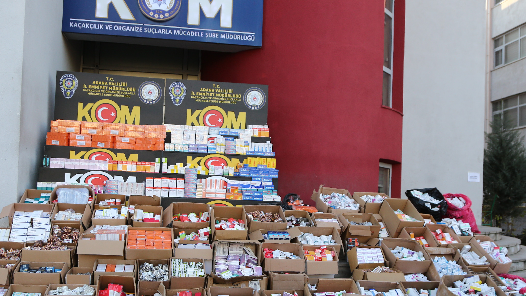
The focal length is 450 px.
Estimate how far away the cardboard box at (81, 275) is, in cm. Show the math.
Endpoints: (65, 275), (92, 276)
True size ≈ 29.8 cm
Size in pixels = √((92 − 65)² + (276 − 275)²) = 27 px
Depth = focal length × true size ÷ size in pixels = 450 × 29.8 ÷ 27 = 496.7 cm
